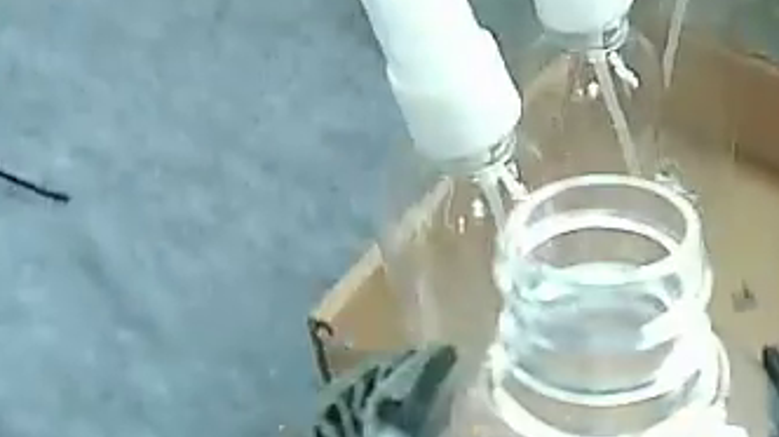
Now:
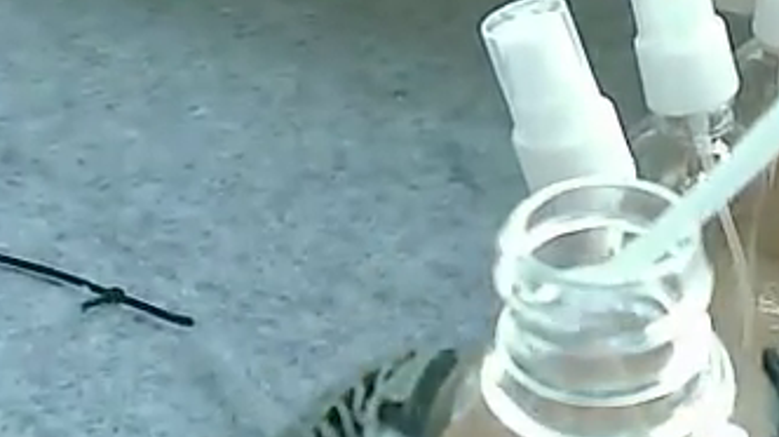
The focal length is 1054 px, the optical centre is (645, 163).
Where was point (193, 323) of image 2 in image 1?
[70, 198]
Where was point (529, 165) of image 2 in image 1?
[408, 109]
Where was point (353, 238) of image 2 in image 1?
[239, 100]
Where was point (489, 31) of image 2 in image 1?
out of view
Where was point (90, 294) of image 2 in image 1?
out of view
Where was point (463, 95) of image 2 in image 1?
out of view
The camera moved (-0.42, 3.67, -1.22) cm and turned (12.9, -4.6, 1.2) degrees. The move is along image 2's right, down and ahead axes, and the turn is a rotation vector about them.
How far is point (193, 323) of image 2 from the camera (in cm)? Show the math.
Same point in image 1: (70, 198)
Lens distortion: small
With the camera's turn undone = (70, 198) rotated by (-12.9, 4.6, -1.2) degrees = (162, 447)
Shift in y = 447 - 323 = 124 px
Pixels from centre = 447 - 163 = 284 px
Depth = (focal length * move down - pixels from centre * move ahead) / shift = (1054 * 3.67 - 284 * (-1.22)) / 124 = (3868.18 - (-346.48)) / 124 = 4214.66 / 124 = 34.0 cm
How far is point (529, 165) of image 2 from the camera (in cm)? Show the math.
Same point in image 1: (408, 109)
Lens distortion: small
With the camera's turn undone = (408, 109) rotated by (-12.9, 4.6, -1.2) degrees = (495, 352)
Shift in y = 352 - 165 = 187 px
Pixels from centre = 352 - 163 = 189 px
Depth = (focal length * move down - pixels from centre * move ahead) / shift = (1054 * 3.67 - 189 * (-1.22)) / 187 = (3868.18 - (-230.58)) / 187 = 4098.76 / 187 = 21.9 cm
